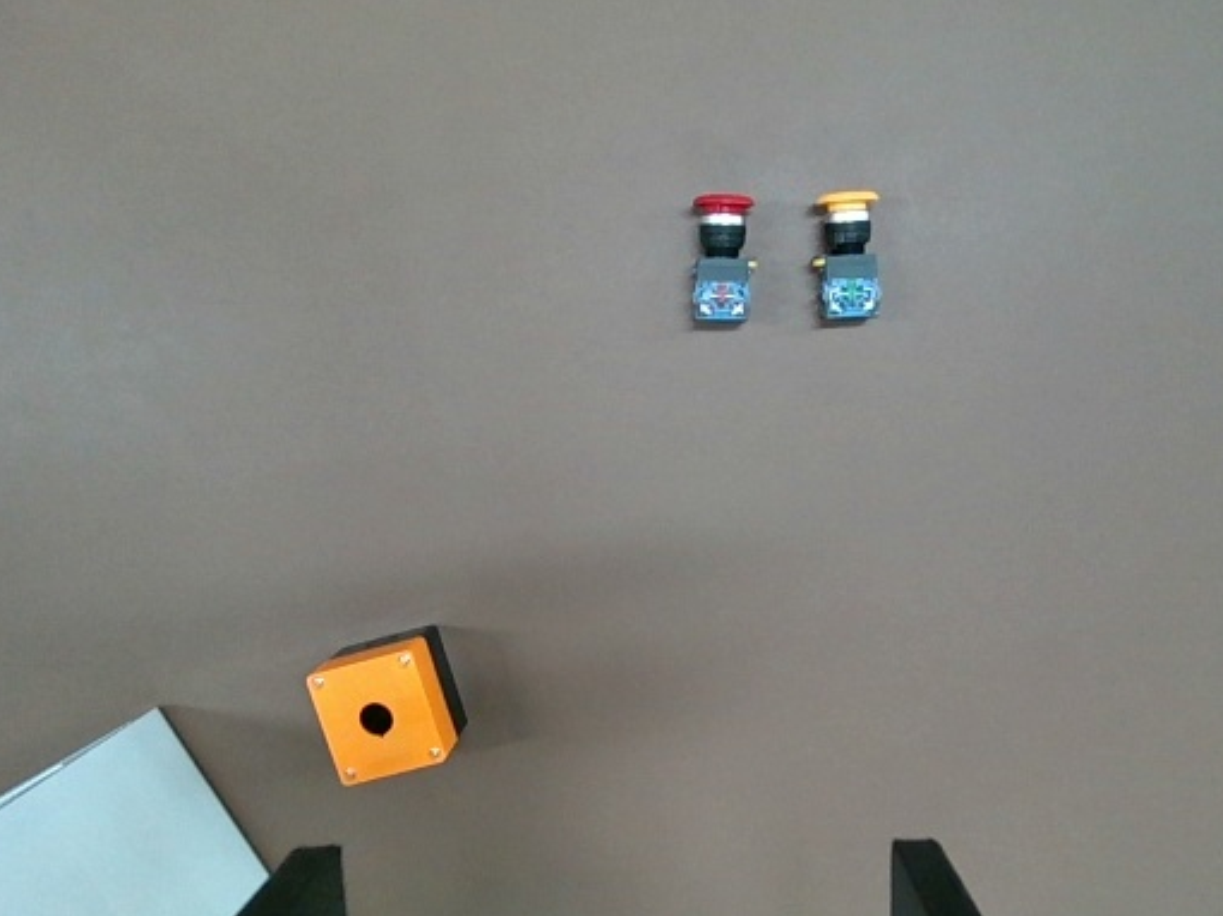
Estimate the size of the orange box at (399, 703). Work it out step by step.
True size ~ 8.8 cm
Edges: (322, 727), (455, 686)
Apparent size = sqrt((455 - 322)**2 + (727 - 686)**2) = 139 px
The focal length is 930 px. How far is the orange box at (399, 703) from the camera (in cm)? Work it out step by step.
Distance = focal length * true size / apparent size = 930 * 8.8 / 139 = 58.9 cm
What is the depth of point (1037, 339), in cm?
60.9
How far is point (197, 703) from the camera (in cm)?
65.5
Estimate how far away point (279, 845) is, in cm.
67.2
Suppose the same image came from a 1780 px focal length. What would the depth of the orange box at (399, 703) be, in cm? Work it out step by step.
Distance = focal length * true size / apparent size = 1780 * 8.8 / 139 = 112.7 cm
